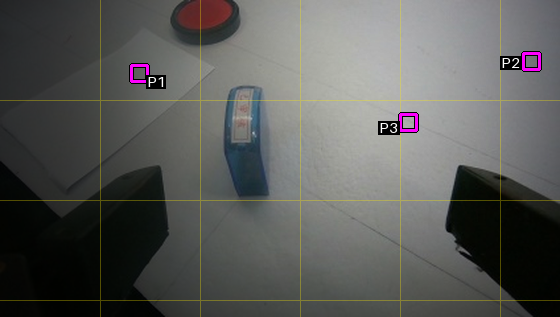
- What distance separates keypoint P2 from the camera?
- 9.6 inches.
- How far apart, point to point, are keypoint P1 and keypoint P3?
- 9.3 inches.
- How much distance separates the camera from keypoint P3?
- 8.6 inches.
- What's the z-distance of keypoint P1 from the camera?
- 10.3 inches.
